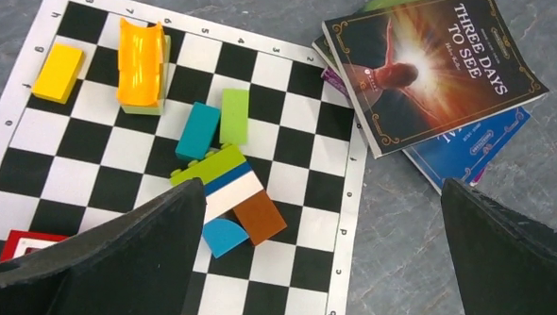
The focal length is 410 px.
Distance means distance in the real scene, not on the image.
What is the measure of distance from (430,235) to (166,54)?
0.31m

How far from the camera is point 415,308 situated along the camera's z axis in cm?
38.7

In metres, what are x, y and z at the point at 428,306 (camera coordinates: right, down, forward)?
(0.146, 0.145, 0.389)

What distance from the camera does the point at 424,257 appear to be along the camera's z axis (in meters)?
0.40

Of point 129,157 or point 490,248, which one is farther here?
point 129,157

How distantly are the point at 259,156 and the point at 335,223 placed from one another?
9.8 cm

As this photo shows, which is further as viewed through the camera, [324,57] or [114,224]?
[324,57]

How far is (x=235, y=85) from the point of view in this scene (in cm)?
41.4

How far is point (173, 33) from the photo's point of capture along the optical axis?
0.42 metres

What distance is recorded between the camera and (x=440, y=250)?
0.40 meters

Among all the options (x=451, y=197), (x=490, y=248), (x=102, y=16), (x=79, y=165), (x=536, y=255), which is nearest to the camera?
(x=536, y=255)

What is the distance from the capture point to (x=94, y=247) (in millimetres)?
91

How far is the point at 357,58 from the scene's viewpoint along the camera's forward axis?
0.39 m

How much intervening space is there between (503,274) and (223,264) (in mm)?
306

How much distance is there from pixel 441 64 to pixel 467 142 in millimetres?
85

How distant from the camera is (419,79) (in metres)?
0.39

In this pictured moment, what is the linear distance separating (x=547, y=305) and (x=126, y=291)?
8.8 centimetres

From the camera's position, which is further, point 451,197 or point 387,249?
point 387,249

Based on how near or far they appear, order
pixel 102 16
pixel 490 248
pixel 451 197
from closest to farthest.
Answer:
pixel 490 248 < pixel 451 197 < pixel 102 16

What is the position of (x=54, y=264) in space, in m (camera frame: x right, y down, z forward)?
(-0.041, 0.020, 0.081)

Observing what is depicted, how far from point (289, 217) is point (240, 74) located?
0.495 ft

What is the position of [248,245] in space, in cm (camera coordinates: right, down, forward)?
(-2.6, 8.0, 38.0)

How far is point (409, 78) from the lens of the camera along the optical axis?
39.1cm
